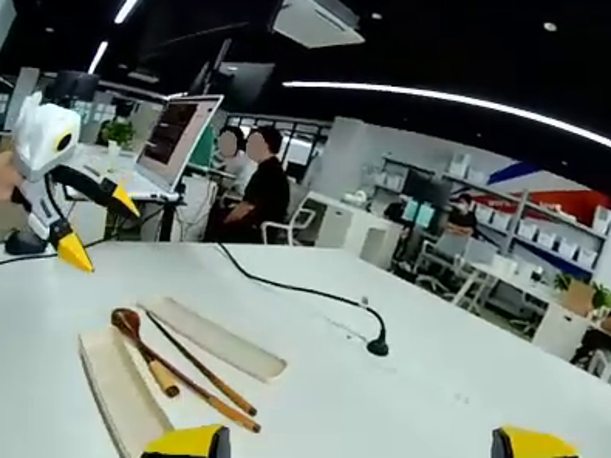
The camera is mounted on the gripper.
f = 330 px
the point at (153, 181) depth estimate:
29.6 in
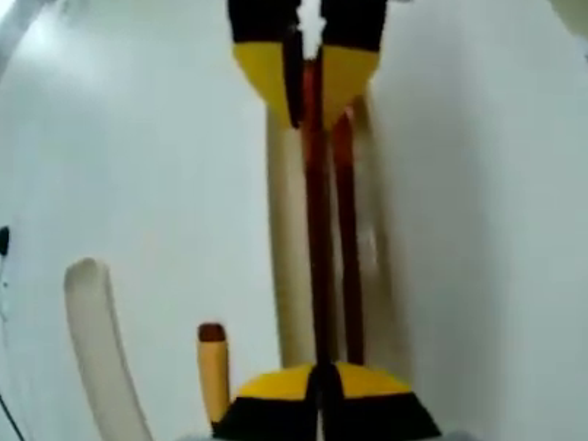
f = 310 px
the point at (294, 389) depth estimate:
3.3 in
